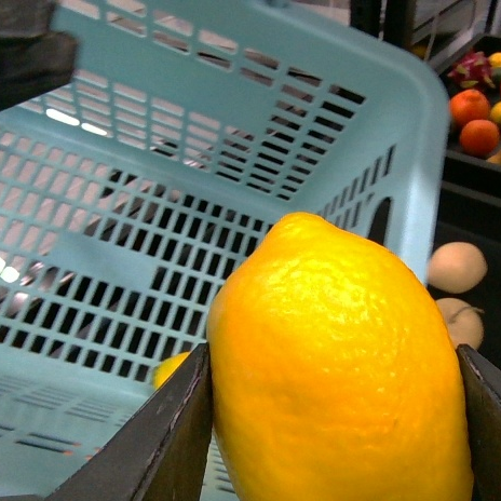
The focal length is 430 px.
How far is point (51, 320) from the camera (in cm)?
35.7
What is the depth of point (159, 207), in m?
0.392
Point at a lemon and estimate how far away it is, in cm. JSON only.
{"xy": [338, 394], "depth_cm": 7.7}
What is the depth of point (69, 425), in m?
0.258
